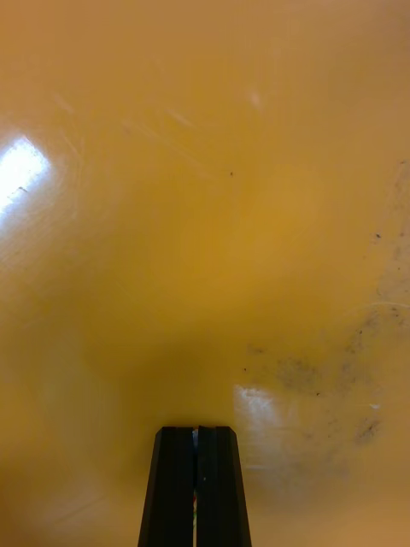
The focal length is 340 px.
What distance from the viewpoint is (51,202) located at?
0.07m

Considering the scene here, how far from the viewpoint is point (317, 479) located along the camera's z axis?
3.89 inches

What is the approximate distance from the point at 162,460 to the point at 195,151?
2.95 inches

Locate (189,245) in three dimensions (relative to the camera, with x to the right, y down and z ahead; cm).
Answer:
(-0.2, -0.6, 7.4)

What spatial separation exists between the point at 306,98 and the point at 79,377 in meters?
0.08

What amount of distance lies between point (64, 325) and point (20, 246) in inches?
0.84

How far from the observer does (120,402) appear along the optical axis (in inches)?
3.58

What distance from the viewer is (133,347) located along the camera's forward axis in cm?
8.4

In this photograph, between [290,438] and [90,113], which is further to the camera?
[290,438]

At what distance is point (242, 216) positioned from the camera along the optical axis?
0.234 feet

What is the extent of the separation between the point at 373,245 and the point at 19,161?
77 mm

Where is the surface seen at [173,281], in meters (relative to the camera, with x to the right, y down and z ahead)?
(-0.005, 0.002, 0.077)

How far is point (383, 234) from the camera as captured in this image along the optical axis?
7.2cm

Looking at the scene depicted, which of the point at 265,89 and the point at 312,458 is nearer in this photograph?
the point at 265,89

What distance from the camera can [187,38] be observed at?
0.197 ft

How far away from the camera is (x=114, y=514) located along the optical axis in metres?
0.11

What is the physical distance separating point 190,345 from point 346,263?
0.04 meters

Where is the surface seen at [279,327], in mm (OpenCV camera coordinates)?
(20, 13, 81)

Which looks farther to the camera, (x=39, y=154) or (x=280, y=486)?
(x=280, y=486)

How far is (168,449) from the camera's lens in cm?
8.8
